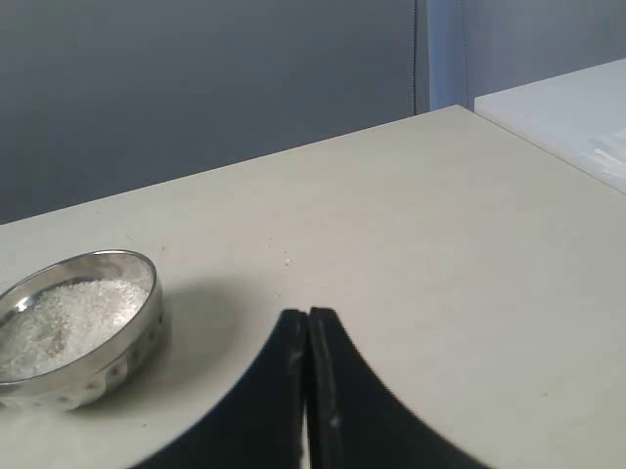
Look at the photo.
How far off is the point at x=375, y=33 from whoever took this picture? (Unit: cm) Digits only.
92

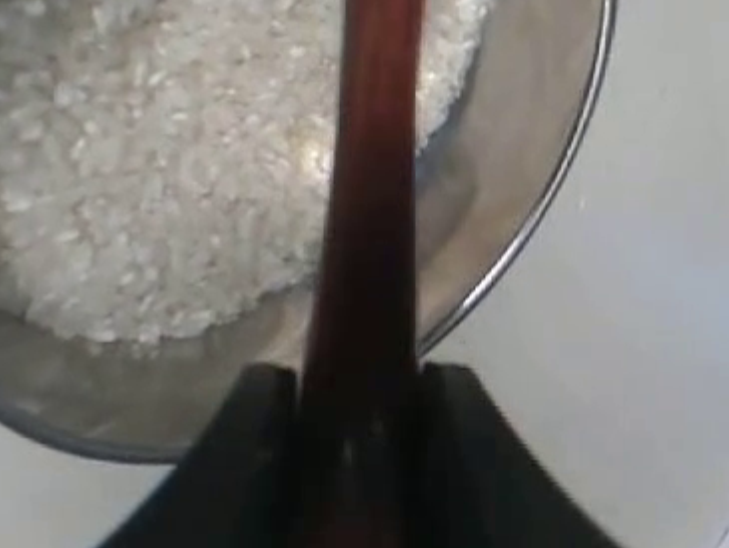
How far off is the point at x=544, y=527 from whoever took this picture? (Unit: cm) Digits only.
8

